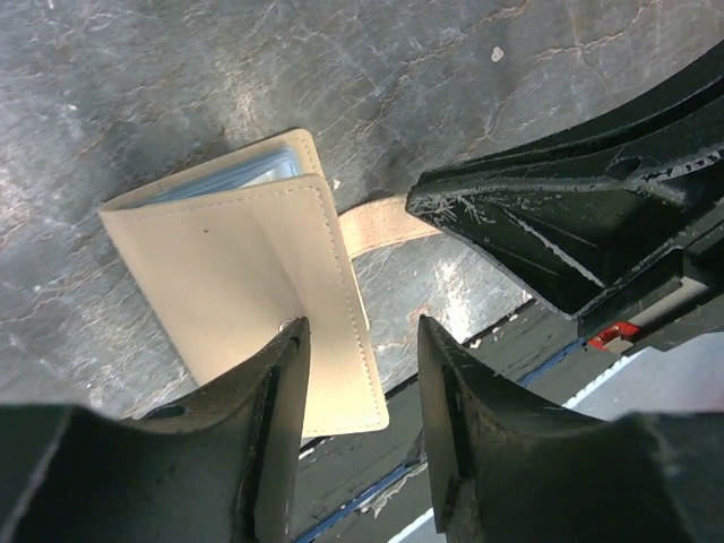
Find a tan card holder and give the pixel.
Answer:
(242,284)

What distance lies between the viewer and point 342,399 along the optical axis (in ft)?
0.541

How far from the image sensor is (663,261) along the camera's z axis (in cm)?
13.4

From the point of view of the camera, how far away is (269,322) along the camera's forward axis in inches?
6.06

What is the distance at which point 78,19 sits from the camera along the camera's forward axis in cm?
12.8

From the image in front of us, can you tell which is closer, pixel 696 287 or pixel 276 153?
pixel 696 287

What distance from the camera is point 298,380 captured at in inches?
4.60

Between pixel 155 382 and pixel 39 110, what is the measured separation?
0.350 ft

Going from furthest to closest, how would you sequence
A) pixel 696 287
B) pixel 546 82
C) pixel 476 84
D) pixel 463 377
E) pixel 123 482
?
pixel 546 82
pixel 476 84
pixel 696 287
pixel 463 377
pixel 123 482

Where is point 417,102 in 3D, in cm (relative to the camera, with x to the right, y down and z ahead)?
(2.2, -7.5, 19.4)

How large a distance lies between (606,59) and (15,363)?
1.010 ft

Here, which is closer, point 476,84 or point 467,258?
point 476,84

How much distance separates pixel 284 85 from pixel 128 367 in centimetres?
12.4

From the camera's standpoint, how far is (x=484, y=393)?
8.5 cm

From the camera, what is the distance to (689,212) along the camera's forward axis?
12.4cm

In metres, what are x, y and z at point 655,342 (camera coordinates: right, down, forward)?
(0.097, 0.024, 0.149)

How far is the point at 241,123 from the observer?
16.1 cm
